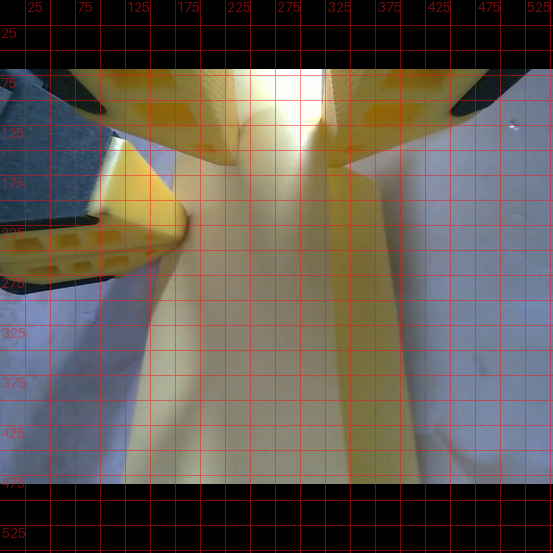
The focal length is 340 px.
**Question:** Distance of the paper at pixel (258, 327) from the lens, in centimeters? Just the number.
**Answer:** 10

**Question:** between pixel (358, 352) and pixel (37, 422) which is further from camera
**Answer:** pixel (37, 422)

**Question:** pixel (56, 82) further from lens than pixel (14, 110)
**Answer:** nope

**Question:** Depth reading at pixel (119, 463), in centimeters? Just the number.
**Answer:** 13

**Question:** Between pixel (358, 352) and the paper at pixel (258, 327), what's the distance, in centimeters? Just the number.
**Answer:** 3

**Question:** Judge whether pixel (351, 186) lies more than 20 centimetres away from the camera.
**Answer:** nope

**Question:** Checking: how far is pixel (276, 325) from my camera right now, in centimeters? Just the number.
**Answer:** 9

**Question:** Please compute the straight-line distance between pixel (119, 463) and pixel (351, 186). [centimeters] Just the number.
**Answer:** 13

